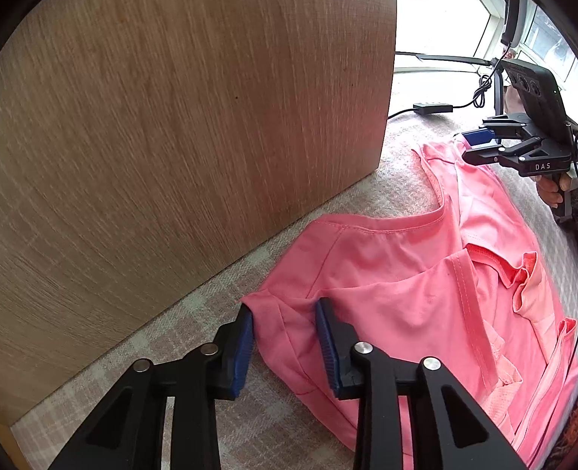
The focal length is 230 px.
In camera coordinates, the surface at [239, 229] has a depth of 11.9 cm.
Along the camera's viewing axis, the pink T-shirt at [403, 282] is 12.7 cm out.
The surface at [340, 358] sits 7.3 cm from the camera.
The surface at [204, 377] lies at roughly 6.2 cm from the camera.
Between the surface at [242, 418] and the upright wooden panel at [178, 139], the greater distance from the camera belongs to the surface at [242, 418].
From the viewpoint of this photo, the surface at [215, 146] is 7.9 cm away.
